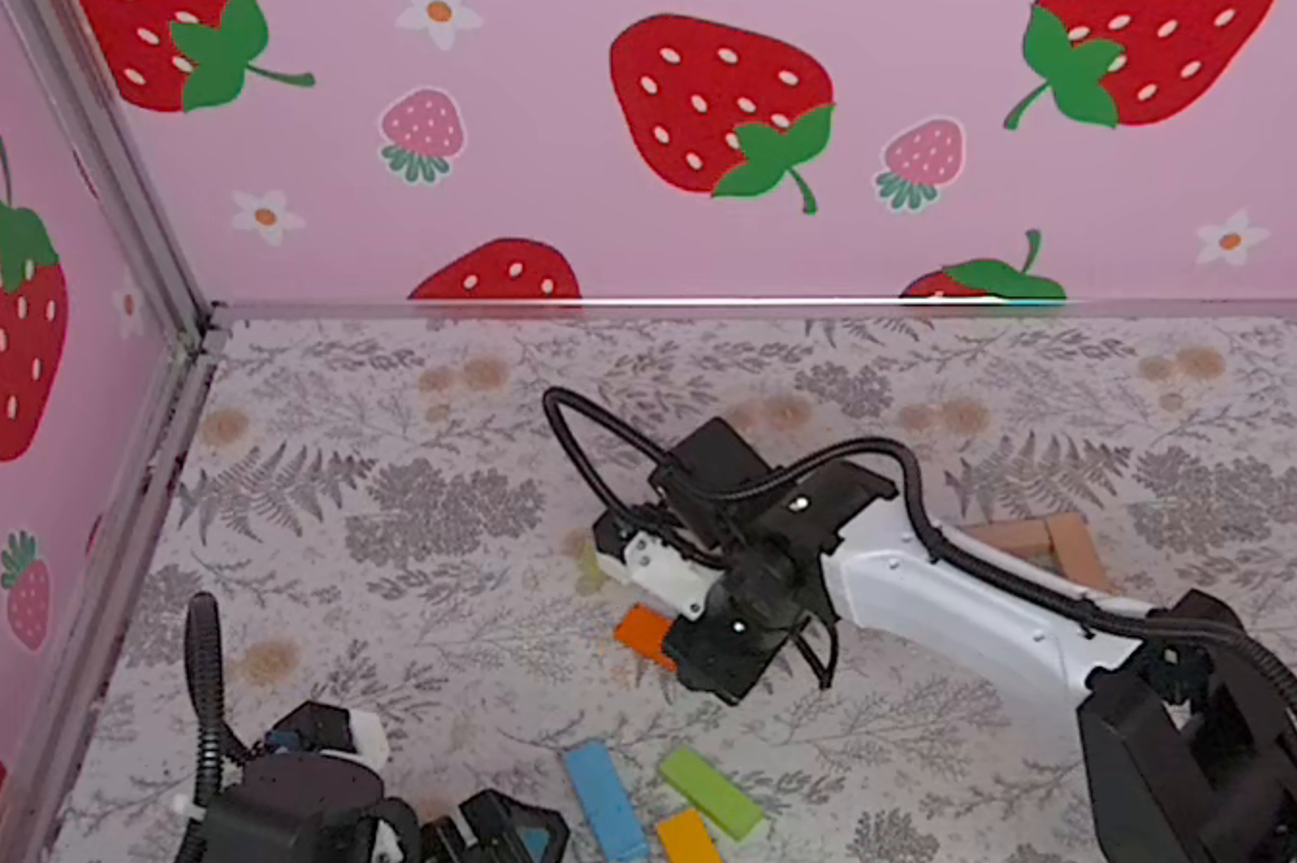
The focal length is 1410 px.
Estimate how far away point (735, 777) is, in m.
0.955
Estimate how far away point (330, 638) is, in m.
1.027
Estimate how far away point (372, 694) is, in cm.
99.8
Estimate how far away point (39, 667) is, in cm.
104.6
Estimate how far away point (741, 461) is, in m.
0.835
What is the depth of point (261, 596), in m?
1.049
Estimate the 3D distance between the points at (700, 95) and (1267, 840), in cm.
71.7
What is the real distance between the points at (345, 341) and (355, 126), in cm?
19.4
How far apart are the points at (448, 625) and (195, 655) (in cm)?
44.7
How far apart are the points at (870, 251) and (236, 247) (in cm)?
54.2
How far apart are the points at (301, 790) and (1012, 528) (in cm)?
64.8
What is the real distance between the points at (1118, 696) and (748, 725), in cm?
40.6
